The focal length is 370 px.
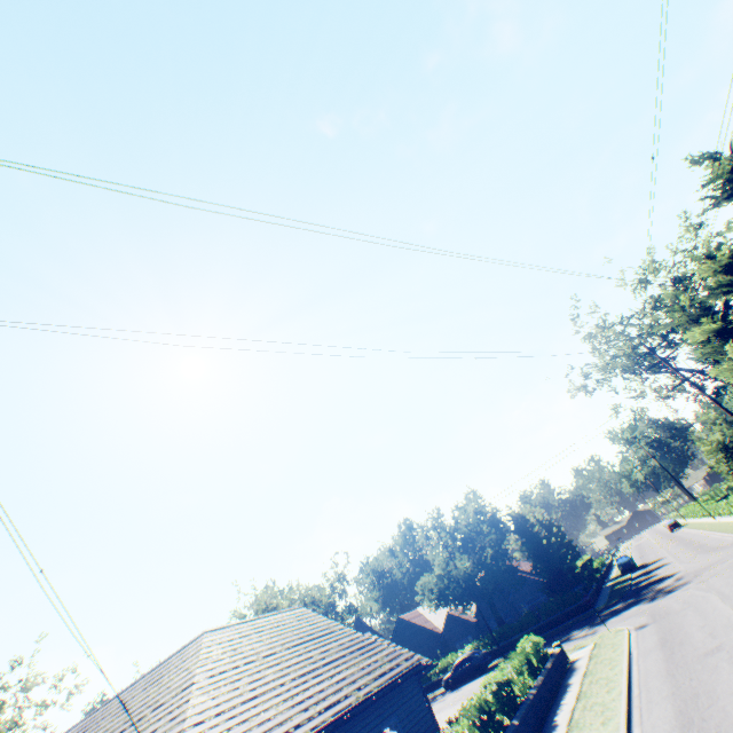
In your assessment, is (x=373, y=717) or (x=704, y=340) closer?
(x=373, y=717)

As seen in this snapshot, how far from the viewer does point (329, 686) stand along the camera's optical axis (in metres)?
12.2

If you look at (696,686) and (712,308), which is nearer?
(696,686)

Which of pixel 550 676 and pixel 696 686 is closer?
pixel 696 686

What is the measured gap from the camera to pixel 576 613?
106ft

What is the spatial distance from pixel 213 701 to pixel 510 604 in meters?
43.6

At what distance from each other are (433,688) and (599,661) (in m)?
27.5

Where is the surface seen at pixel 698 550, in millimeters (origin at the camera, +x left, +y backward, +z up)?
(-28257, -31234, -15666)

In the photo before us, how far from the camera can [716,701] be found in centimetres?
915

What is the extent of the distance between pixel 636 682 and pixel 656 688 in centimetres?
166

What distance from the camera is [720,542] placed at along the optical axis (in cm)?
2911

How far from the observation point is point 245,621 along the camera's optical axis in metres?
16.2

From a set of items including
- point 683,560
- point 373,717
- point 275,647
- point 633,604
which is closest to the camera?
point 373,717

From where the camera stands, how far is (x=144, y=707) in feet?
41.5

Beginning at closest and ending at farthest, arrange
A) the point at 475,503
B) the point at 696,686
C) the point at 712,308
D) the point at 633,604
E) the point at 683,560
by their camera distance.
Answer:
the point at 696,686 < the point at 712,308 < the point at 633,604 < the point at 683,560 < the point at 475,503

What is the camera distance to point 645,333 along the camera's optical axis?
36.3 m

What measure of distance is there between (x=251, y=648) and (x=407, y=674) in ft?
19.8

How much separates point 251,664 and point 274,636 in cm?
253

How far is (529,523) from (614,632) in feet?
65.5

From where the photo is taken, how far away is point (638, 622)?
780 inches

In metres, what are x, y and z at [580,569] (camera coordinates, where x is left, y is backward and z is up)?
(-24.51, -42.06, -23.33)

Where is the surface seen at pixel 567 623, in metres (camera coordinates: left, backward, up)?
(-17.04, -31.06, -21.79)

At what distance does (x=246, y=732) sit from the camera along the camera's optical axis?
9578 mm
